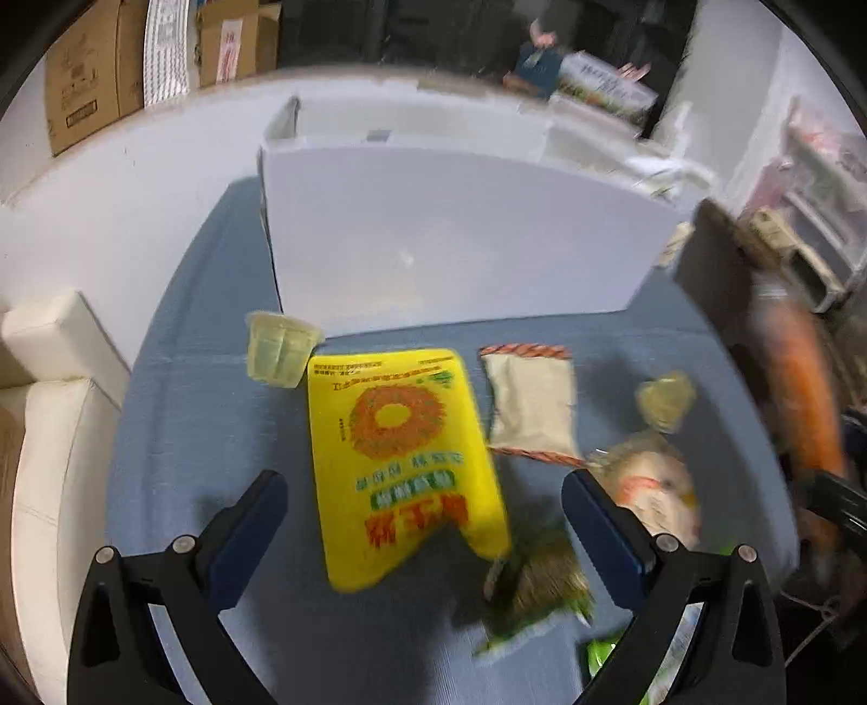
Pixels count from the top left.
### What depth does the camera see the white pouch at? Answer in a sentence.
Looking through the camera, the white pouch is about 173 mm away.

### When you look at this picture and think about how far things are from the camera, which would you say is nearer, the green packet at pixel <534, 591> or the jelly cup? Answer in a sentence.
In the comparison between the green packet at pixel <534, 591> and the jelly cup, the closer to the camera is the green packet.

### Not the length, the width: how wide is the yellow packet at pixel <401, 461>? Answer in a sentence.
The yellow packet at pixel <401, 461> has a width of 81 mm.

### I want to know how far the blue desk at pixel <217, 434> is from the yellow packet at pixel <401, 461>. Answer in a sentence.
The distance from the blue desk to the yellow packet at pixel <401, 461> is 100 mm.

